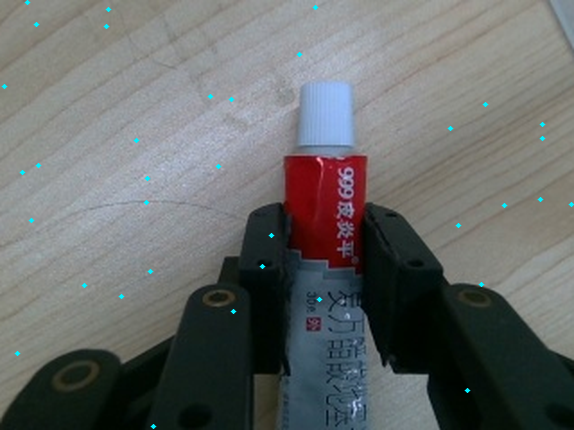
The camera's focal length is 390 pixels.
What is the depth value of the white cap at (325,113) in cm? 9.0 centimeters.
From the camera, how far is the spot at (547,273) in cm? 12.2 centimeters.
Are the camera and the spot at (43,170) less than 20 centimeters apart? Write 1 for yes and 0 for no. 1
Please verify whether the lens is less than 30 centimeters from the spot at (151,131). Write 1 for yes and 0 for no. 1
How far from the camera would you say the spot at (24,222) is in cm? 11.1 centimeters.
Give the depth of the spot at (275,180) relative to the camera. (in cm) 11.5 centimeters.
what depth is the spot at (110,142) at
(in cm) 11.2 centimeters.
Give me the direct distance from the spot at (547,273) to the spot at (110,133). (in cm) 13.9 centimeters.
